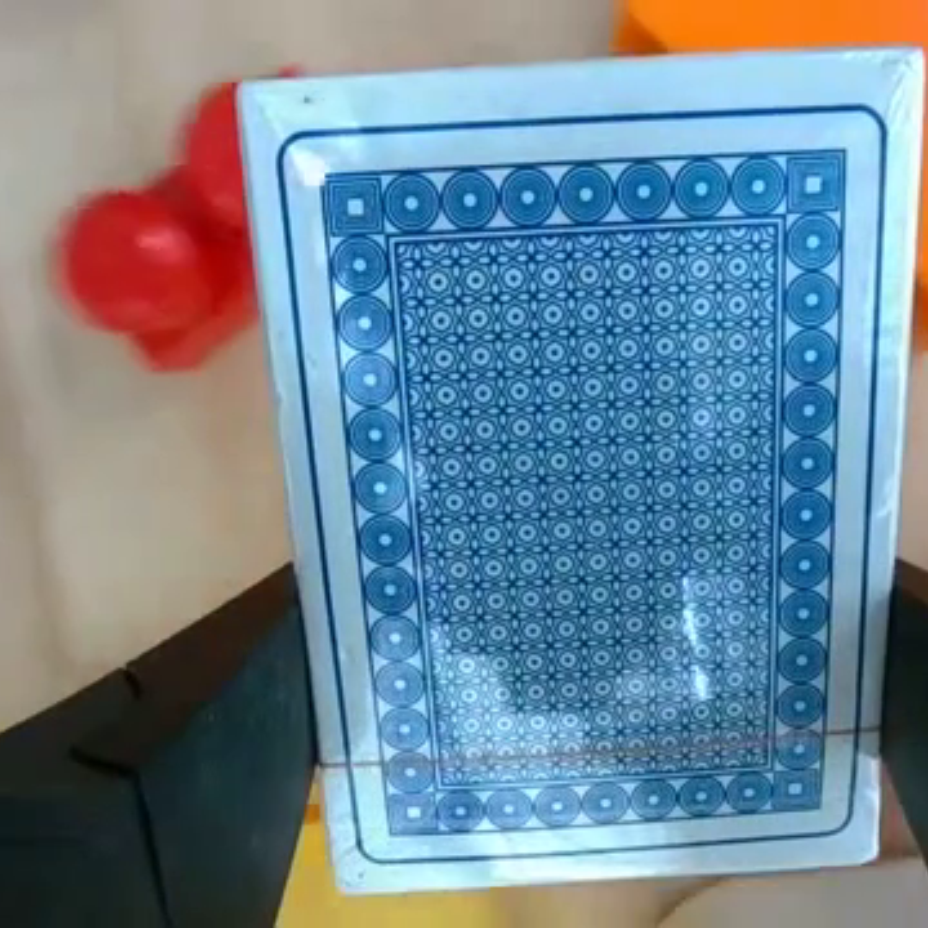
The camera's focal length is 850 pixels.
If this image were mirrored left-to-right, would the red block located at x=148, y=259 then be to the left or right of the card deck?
right

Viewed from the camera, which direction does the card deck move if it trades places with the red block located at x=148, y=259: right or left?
left

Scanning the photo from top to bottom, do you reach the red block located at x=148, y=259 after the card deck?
no

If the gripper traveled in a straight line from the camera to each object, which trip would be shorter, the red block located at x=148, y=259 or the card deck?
the card deck

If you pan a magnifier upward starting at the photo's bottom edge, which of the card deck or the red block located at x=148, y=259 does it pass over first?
the card deck

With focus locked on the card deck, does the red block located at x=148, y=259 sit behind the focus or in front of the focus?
behind the focus

